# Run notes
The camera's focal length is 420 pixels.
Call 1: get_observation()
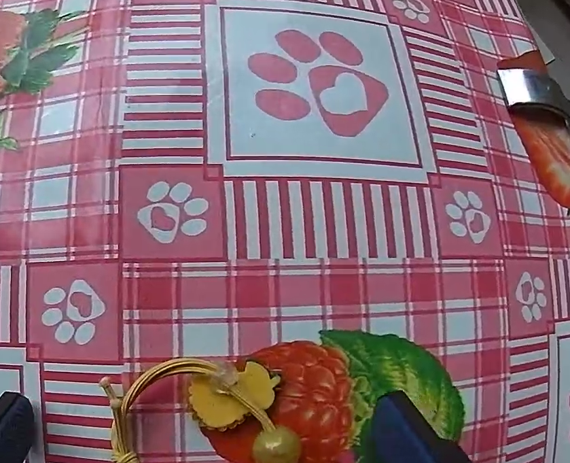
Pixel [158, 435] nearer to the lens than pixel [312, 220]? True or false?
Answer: true
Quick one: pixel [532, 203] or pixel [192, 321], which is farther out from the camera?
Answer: pixel [532, 203]
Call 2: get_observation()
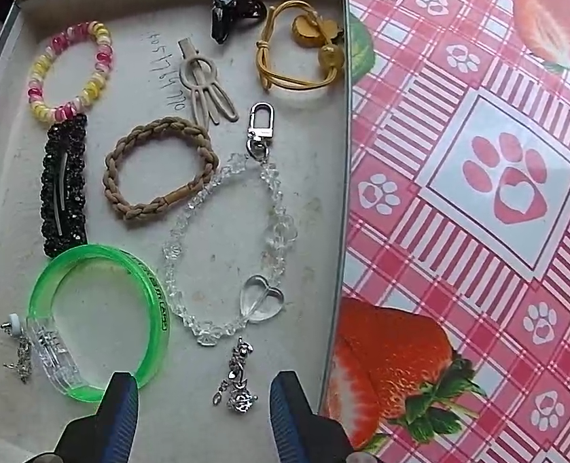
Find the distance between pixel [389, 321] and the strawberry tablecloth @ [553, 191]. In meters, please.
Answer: about 0.109 m
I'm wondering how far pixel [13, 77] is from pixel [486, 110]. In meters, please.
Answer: about 0.283 m
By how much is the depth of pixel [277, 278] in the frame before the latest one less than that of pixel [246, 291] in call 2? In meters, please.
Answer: 0.065 m
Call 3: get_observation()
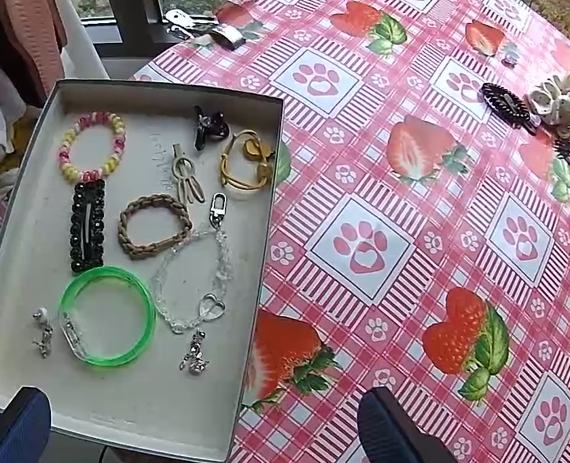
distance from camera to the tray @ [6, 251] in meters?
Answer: about 0.290 m
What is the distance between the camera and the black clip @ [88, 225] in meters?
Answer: about 0.315 m
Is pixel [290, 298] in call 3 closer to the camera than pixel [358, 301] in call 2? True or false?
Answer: false
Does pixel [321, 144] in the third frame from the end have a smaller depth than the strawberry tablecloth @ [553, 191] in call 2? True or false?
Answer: true
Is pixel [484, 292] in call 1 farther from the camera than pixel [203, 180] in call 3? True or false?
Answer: false
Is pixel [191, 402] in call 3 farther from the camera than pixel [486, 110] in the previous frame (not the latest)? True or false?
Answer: true
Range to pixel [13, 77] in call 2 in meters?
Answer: about 0.221 m
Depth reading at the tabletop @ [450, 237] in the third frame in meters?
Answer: about 0.366 m
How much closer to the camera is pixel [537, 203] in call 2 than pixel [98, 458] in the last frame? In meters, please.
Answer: 0.550 m
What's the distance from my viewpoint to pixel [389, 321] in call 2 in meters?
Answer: about 0.179 m
